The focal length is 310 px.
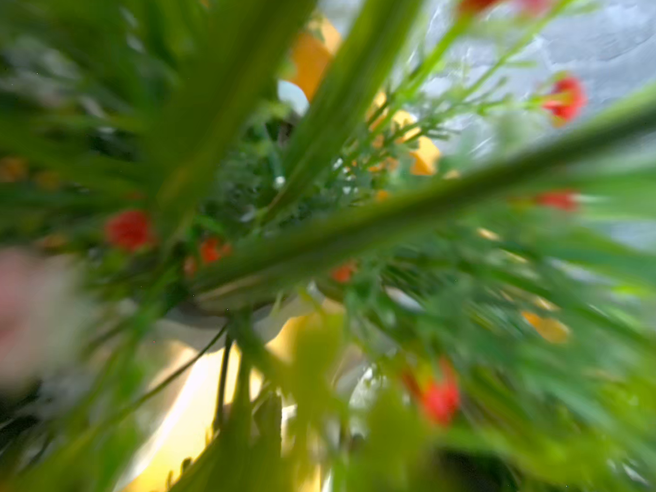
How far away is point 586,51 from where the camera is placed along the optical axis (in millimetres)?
191

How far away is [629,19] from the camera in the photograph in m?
0.191

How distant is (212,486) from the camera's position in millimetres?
67

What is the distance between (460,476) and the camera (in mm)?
65

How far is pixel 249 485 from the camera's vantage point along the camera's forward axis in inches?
2.60

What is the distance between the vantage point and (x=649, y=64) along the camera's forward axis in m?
0.195

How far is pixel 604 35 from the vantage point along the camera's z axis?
191 mm

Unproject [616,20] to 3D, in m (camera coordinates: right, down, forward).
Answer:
(0.193, -0.141, 0.190)

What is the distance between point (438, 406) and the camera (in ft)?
0.255

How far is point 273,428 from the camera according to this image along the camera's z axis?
84 mm
